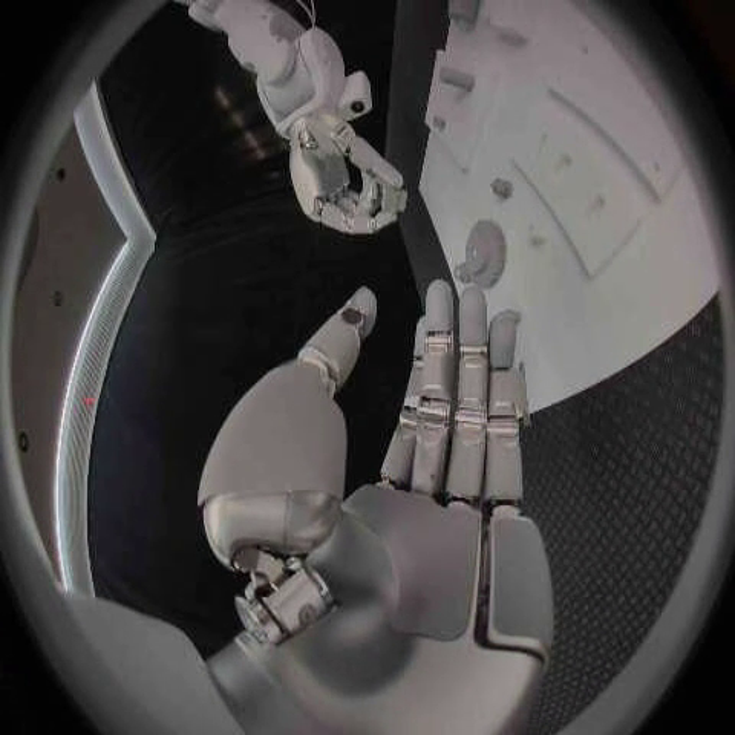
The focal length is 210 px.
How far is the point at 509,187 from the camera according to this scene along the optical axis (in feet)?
0.464

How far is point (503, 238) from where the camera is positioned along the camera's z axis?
169 mm
